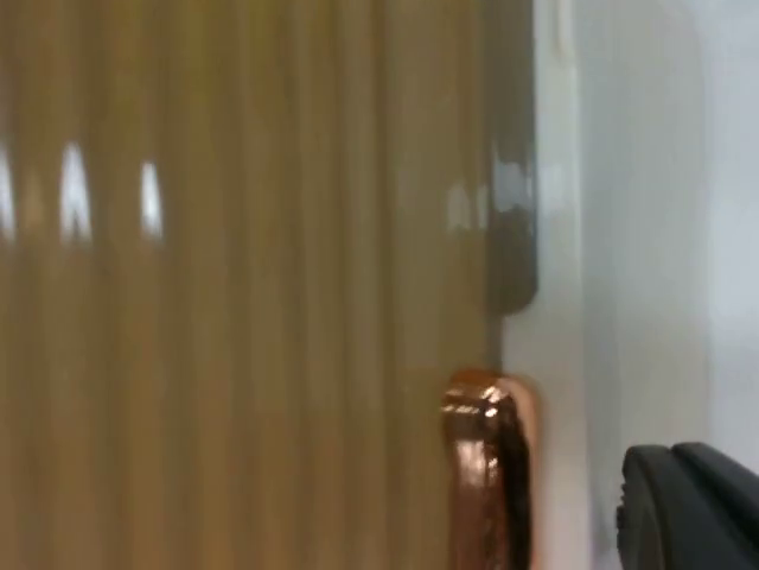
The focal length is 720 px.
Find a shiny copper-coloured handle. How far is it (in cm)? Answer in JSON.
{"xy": [492, 469], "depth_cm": 12.3}
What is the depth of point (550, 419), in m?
0.13
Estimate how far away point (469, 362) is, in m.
0.13
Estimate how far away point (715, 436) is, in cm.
23.1
